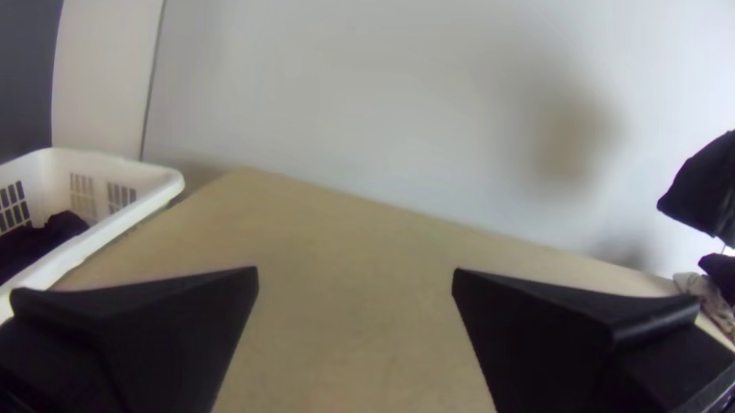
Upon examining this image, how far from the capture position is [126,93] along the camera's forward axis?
685 millimetres

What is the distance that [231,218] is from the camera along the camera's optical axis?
39.5cm

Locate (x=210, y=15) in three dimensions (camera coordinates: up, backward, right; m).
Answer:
(0.428, -0.594, -0.351)

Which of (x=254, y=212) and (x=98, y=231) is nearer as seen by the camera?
(x=98, y=231)

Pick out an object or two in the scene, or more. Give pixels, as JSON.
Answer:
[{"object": "shirt", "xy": [712, 184]}]

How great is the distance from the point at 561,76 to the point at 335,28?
18.83 inches

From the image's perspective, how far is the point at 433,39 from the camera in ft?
1.895

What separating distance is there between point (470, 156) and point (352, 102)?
10.41 inches

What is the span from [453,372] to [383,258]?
7.05 inches

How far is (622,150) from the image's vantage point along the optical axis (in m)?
0.603

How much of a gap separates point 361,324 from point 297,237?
152 mm

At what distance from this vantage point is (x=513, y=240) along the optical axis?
1.829ft

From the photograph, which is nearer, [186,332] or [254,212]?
[186,332]

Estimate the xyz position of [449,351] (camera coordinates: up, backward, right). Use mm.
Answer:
(-133, -277, 76)

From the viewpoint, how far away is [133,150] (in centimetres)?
74.5

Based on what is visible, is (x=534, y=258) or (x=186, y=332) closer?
(x=186, y=332)

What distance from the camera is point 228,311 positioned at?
8.3 centimetres

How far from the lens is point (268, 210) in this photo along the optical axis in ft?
1.448
